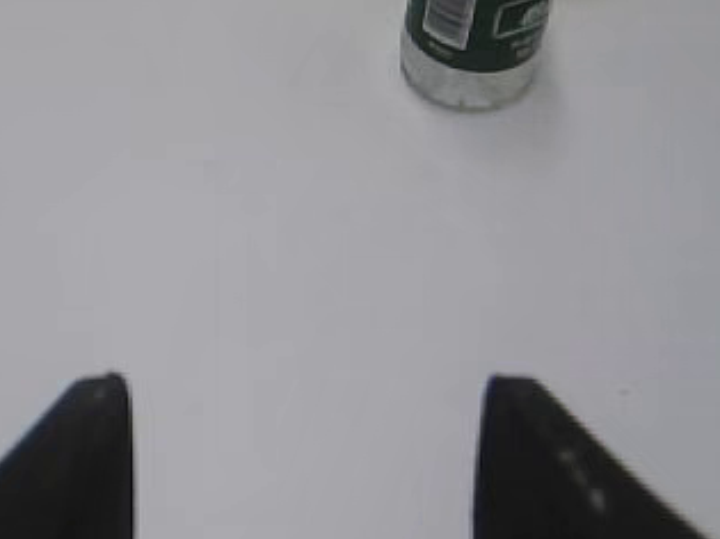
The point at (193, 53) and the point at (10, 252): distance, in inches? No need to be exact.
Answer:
Roughly 5 in.
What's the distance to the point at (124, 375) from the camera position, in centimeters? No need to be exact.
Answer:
Roughly 39 cm.
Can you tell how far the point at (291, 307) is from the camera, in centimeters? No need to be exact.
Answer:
Roughly 41 cm.
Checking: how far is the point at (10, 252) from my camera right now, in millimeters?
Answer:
Roughly 416 mm.
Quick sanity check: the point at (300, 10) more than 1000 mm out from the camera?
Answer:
No.
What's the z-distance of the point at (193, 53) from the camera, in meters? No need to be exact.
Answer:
Roughly 0.49 m.
